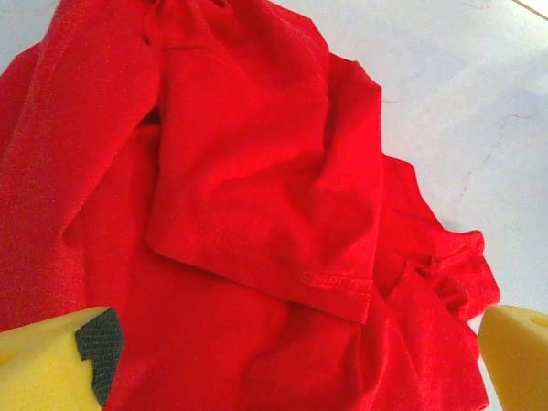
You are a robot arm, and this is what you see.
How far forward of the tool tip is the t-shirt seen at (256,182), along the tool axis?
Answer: 9.7 cm
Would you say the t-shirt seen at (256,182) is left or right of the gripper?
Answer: left
